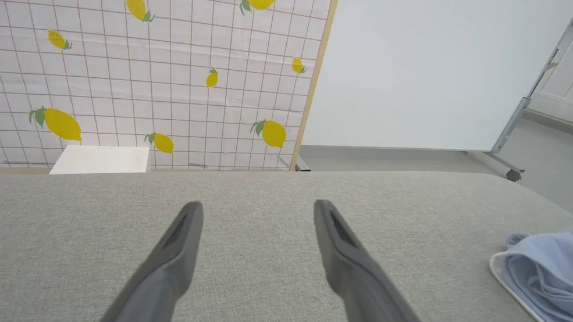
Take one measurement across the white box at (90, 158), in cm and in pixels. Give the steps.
Real size ≈ 22.5 cm
Opposite edges: (58, 159), (148, 158)
Size in the image = √((148 − 58)² + (159 − 158)²) = 90 px
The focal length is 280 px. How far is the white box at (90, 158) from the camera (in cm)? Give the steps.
Distance from the camera = focal length × real size ÷ size in the image = 280 × 22.5 ÷ 90 = 70.0 cm
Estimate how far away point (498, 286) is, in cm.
26.2
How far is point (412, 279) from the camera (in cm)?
25.2
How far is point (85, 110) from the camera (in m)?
0.723
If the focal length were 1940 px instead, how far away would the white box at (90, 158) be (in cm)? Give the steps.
Distance from the camera = focal length × real size ÷ size in the image = 1940 × 22.5 ÷ 90 = 485.0 cm
